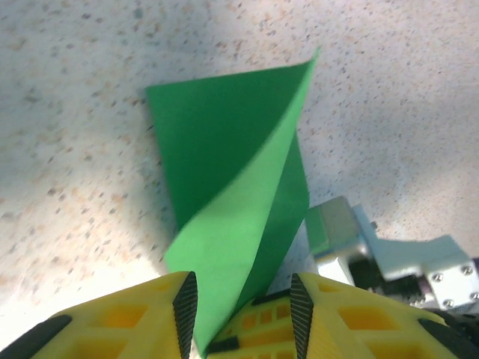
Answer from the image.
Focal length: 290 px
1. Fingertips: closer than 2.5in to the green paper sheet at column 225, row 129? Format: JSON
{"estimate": false}
